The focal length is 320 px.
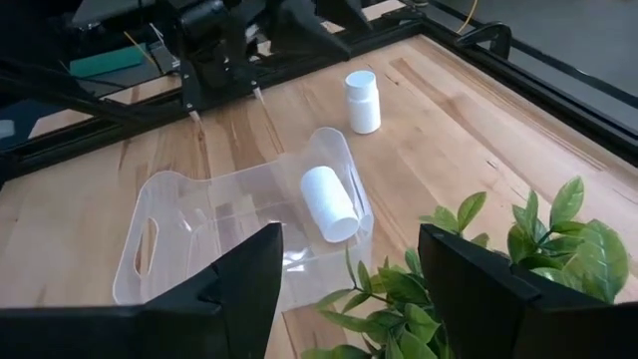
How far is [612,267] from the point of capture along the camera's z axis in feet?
0.375

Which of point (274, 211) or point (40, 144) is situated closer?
point (274, 211)

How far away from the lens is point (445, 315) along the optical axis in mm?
87

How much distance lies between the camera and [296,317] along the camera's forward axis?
0.901 feet

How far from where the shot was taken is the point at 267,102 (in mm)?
516

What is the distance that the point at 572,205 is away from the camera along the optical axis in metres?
0.150

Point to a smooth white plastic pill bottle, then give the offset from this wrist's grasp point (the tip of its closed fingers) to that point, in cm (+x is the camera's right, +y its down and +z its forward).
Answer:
(329, 203), offset (-0.5, 0.2, 19.0)

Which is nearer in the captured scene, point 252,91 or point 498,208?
point 498,208

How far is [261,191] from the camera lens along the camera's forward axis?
37.6 centimetres

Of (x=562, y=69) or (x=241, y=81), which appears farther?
(x=562, y=69)

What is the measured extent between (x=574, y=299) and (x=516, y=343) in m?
0.013

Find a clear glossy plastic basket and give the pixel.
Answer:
(229, 224)

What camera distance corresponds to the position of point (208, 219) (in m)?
0.367

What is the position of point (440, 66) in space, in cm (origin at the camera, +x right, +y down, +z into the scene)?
(17.9, -17.7, 49.6)

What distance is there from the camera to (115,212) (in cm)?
40.6

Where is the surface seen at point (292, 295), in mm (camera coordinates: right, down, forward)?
(-26, 95, 267)

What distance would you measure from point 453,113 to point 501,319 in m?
0.393

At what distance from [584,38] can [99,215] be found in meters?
2.796

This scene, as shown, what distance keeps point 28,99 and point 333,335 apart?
0.503 meters
